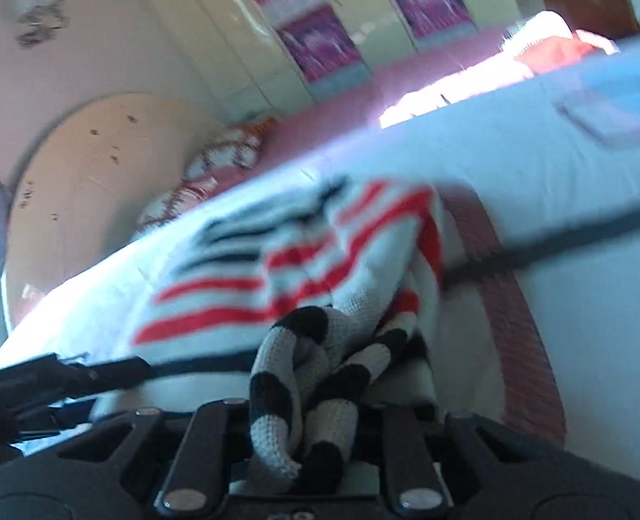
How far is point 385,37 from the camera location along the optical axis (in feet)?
7.416

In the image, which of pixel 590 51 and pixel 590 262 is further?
pixel 590 51

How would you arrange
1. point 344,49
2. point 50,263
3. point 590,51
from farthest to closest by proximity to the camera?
1. point 344,49
2. point 50,263
3. point 590,51

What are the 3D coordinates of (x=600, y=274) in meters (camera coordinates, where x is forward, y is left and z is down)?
(0.178, -0.152, 0.004)

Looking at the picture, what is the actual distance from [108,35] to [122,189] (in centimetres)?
106.0

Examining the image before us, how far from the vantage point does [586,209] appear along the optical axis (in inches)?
8.49

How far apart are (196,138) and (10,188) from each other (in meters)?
1.236

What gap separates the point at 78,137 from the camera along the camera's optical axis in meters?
1.433

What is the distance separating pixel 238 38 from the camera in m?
2.346

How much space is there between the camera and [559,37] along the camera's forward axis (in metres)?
0.999

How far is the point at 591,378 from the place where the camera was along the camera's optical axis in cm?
14.2

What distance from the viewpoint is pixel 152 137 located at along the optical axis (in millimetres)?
1867

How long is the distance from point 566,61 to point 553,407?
1.176 meters

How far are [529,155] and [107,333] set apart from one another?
0.486 meters

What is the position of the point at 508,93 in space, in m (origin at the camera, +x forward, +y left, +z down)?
(0.386, -0.211, -0.190)

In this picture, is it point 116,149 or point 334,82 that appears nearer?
point 116,149

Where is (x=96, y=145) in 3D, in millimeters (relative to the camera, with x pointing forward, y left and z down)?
(1526, 976, -529)

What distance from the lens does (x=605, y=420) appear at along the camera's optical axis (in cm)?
12.4

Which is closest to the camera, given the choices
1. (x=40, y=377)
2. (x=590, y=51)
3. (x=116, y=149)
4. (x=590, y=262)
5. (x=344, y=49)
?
(x=40, y=377)

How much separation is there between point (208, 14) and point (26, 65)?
133.3 centimetres

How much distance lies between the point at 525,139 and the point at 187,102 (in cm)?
242.7

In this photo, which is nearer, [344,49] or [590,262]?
[590,262]

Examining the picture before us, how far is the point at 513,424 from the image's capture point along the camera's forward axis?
0.148m
